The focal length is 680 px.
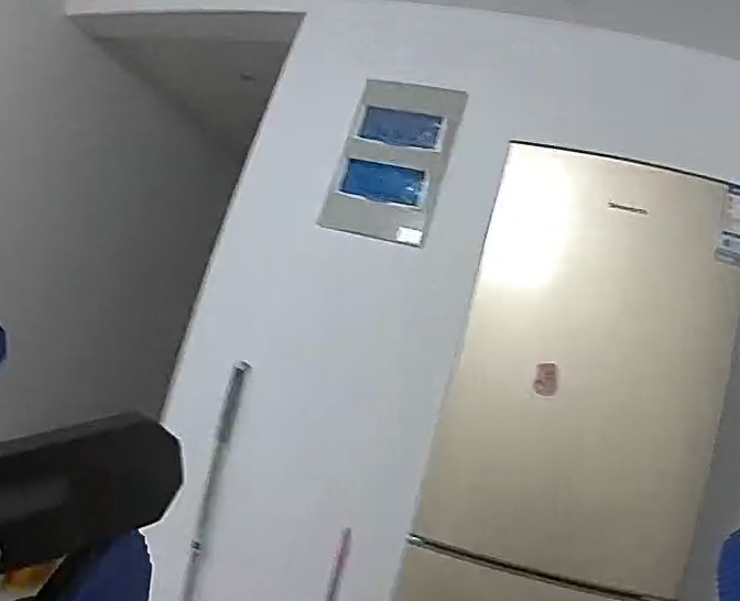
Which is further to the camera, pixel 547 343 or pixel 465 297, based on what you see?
pixel 465 297

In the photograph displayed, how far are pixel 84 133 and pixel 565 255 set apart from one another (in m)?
2.57

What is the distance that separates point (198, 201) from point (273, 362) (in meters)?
2.25

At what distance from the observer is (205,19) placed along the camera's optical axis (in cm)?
250.3

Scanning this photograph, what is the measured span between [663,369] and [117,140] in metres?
2.90

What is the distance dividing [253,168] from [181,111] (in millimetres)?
1744

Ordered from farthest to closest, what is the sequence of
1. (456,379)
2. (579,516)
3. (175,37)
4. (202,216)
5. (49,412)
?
1. (202,216)
2. (49,412)
3. (175,37)
4. (456,379)
5. (579,516)

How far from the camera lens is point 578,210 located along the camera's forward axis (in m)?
1.27

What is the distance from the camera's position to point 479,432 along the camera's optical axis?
4.019 feet

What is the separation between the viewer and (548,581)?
1.12 meters

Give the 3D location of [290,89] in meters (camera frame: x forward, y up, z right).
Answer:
(2.170, 0.700, -0.272)

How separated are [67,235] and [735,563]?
333.0 centimetres

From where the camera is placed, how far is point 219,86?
10.494ft

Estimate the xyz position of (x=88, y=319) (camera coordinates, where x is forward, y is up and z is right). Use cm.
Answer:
(327.2, -8.7, -145.0)

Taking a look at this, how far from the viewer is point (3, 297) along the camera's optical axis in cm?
274.3

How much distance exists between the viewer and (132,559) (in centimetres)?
10.1

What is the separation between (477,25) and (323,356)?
1148 mm

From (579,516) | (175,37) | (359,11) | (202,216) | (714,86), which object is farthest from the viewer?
(202,216)

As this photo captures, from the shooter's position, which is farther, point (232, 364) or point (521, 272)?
point (232, 364)

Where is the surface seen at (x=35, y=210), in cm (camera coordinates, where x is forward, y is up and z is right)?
(282.2, 41.9, -153.8)

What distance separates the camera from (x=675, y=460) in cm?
110.5

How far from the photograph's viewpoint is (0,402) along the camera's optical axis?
2.81m

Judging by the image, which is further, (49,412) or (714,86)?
(49,412)
